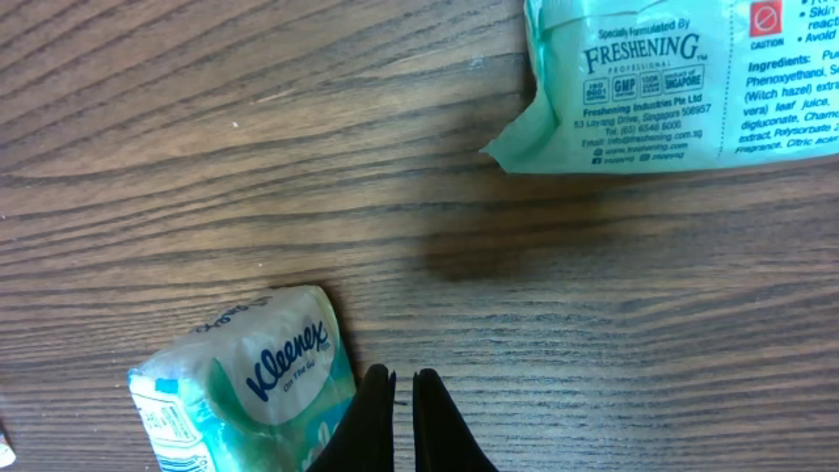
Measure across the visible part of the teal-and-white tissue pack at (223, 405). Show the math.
Physical size: about 5.4 cm
Opposite edges: (149, 435), (346, 357)
Size in the image = sqrt((346 - 149)^2 + (435 - 357)^2) = 212 px
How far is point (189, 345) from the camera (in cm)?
9.4
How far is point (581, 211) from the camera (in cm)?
11.0
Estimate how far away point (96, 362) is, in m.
0.17
